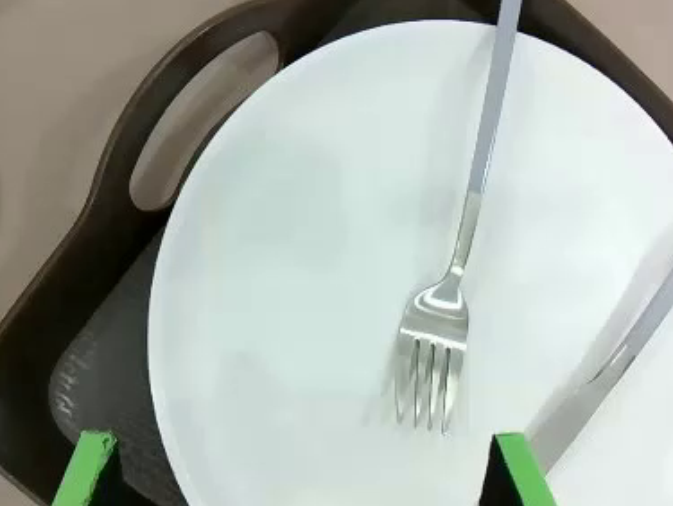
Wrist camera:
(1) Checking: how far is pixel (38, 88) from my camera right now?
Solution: About 23.7 centimetres
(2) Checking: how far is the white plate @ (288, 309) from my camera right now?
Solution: About 23.1 centimetres
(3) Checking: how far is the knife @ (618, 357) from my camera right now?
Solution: About 26.1 centimetres
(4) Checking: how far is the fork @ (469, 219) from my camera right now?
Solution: About 24.9 centimetres
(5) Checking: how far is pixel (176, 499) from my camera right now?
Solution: About 22.8 centimetres
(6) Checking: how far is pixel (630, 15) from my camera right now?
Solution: About 30.7 centimetres
